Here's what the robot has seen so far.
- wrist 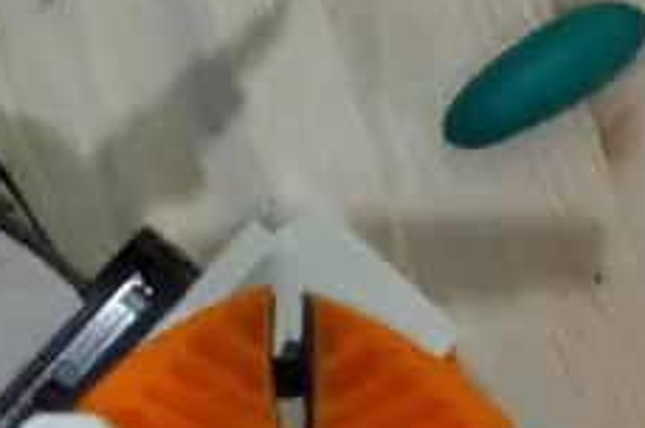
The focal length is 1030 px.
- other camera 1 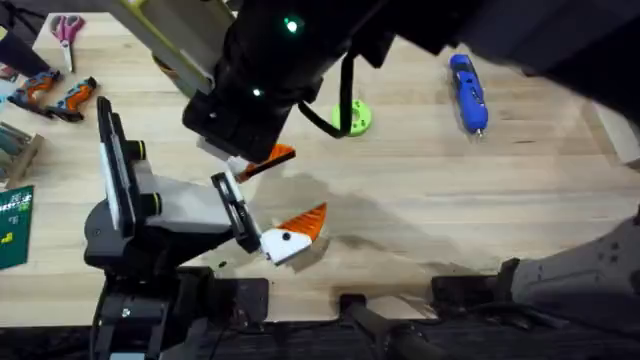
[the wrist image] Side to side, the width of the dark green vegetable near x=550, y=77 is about 3.5 centimeters.
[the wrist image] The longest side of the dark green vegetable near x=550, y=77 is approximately 9.2 centimeters.
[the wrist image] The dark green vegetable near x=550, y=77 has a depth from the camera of 40.6 centimeters.
